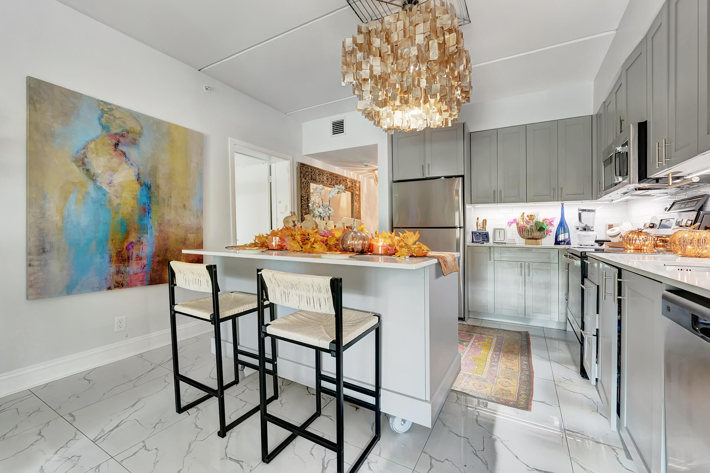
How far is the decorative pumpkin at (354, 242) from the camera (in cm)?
172.7
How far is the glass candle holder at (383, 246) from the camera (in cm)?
170.1
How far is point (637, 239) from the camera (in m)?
2.04
